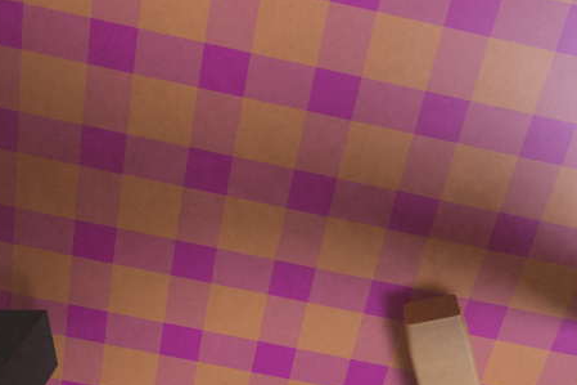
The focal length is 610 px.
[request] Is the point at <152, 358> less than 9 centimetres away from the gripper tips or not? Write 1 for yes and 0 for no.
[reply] 1
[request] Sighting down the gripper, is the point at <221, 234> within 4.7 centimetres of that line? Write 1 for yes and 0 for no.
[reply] 1
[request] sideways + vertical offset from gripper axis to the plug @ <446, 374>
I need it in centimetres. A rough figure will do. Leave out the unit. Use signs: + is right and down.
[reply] [2, 1]
